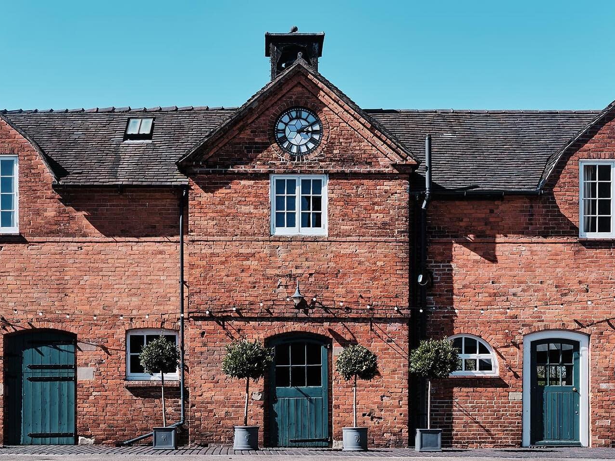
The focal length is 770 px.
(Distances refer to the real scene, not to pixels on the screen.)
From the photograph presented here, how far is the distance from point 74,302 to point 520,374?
35.1 feet

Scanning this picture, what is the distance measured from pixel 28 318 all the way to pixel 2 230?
2198 millimetres

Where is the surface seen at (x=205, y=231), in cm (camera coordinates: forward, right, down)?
(1796, -239, 2)

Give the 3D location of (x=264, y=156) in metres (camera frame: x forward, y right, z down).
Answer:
(18.04, -1.02, -1.73)

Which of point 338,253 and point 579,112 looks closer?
point 338,253

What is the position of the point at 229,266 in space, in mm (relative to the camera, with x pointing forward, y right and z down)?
(17922, -1830, 842)

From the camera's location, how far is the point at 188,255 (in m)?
18.1

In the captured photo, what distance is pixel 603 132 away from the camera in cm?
1841

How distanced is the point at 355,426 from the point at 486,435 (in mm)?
3166

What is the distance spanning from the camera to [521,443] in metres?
18.0

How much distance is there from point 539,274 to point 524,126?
15.0 ft

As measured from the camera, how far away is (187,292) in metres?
18.2

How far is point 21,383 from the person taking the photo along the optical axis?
59.7 feet

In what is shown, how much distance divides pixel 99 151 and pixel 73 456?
25.0 feet

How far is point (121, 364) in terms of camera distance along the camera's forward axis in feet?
59.5

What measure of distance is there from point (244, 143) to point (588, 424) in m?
10.5

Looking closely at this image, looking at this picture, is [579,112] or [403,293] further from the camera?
[579,112]

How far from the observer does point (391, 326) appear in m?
17.8

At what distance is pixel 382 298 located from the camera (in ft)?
58.6

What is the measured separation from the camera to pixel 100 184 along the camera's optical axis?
1819 centimetres
